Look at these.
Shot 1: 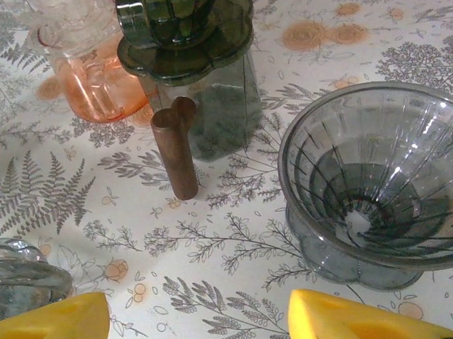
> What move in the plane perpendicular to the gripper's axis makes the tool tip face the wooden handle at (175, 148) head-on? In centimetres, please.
That's 1.2 cm to the left and 0.9 cm up.
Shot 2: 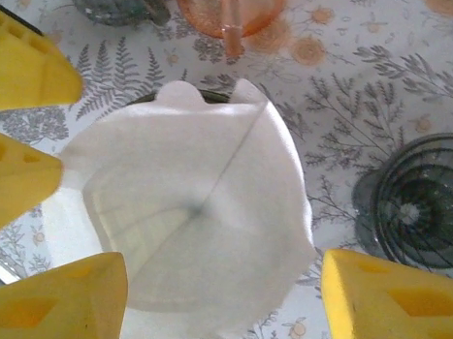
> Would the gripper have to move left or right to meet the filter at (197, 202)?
Pretty sure it's left.
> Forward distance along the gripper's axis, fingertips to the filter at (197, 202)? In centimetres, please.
It's 8.9 cm.
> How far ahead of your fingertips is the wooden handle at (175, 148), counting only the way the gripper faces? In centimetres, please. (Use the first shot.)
11.8 cm.
